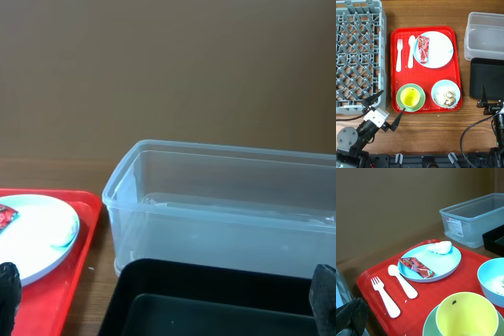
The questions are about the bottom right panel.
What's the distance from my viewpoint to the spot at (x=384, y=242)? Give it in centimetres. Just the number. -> 65.5
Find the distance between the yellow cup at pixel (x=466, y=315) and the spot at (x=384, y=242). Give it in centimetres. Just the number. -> 50.5
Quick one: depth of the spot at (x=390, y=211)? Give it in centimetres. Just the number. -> 62.6
